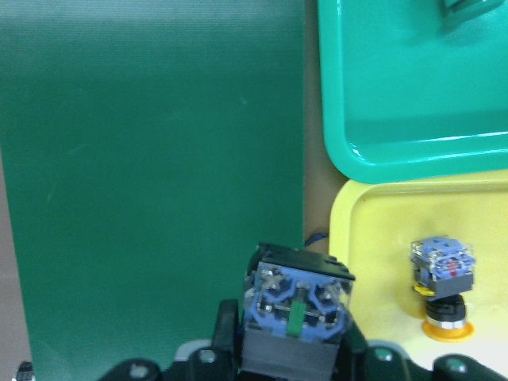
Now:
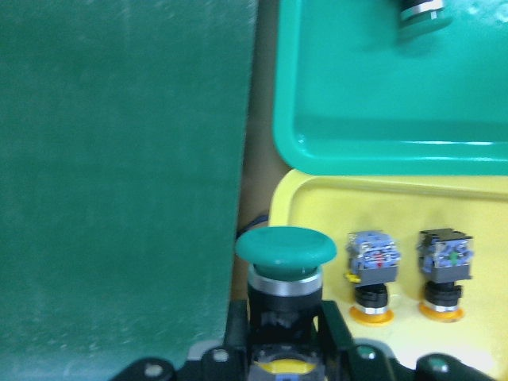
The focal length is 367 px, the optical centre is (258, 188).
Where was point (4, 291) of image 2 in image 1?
out of view
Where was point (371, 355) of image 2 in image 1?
on the gripper
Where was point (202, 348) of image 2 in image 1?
on the gripper
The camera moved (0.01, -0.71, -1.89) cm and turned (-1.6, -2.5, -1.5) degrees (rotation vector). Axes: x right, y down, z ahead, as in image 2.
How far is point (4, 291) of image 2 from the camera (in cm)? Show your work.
Match in image 1: out of view, so can't triangulate
Depth ~ 21.6 cm
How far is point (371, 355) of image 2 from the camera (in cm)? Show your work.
Match in image 1: it moves with the camera, so can't triangulate
Depth ~ 11.1 cm
